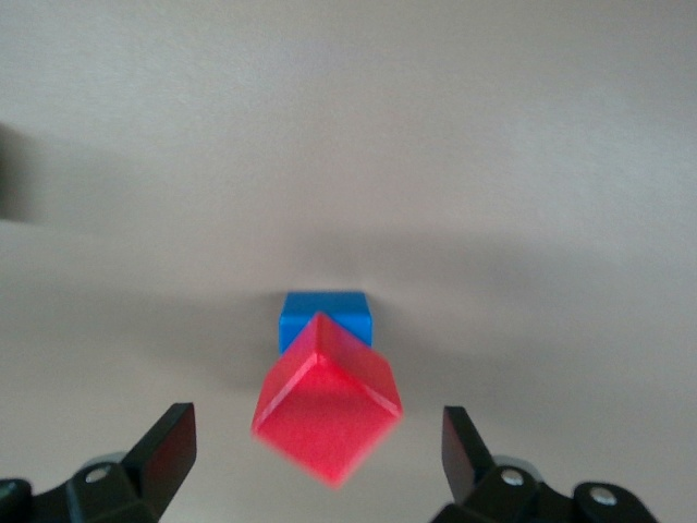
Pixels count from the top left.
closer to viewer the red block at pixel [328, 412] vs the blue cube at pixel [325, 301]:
the red block
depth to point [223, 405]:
281mm
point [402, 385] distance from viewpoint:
285mm
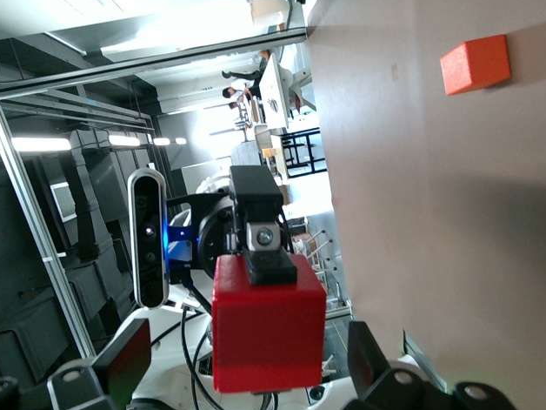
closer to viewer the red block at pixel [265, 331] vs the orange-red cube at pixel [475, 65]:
the red block
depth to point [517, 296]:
439mm
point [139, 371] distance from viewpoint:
138mm
